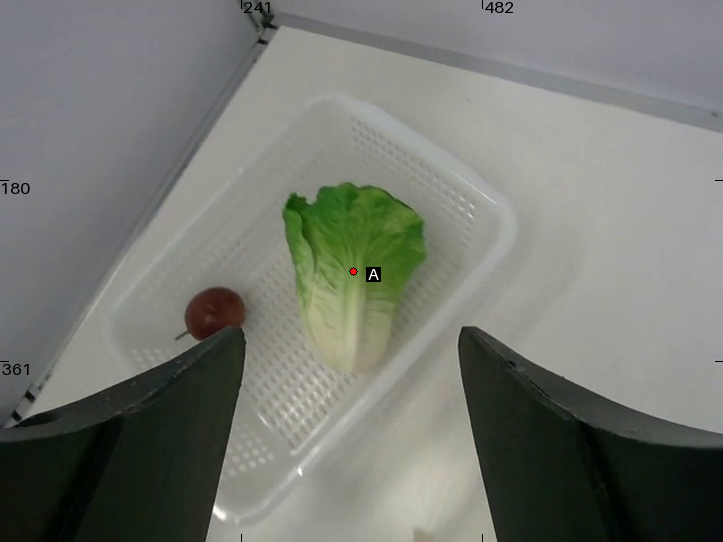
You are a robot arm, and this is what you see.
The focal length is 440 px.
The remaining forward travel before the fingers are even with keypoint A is 169 mm.
